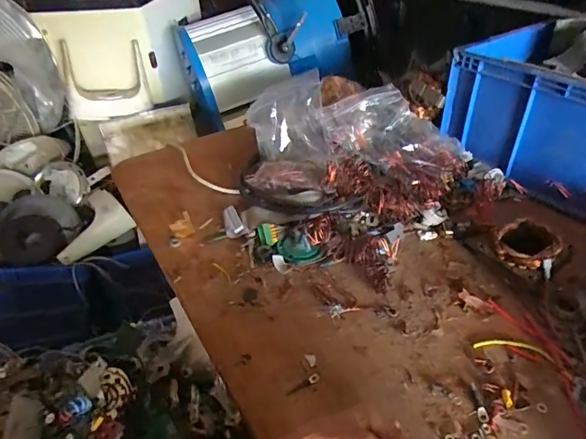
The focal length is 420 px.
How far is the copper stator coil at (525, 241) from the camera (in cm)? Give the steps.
Edges: (495, 243), (563, 243)
Physical size: about 8.3 cm
Size in pixels = 563 - 495 = 68 px
Depth = focal length * physical size / size in pixels = 420 * 8.3 / 68 = 51.3 cm
